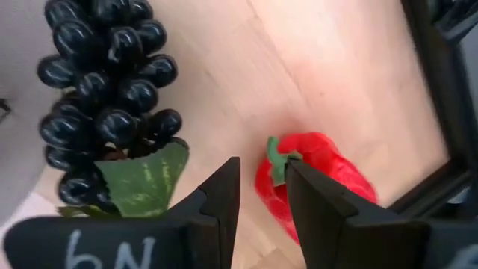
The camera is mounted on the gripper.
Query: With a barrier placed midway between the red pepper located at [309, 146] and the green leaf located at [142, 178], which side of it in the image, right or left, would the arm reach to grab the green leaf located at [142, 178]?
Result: left
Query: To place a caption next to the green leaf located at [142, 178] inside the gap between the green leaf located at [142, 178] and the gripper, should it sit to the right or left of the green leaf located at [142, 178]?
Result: right
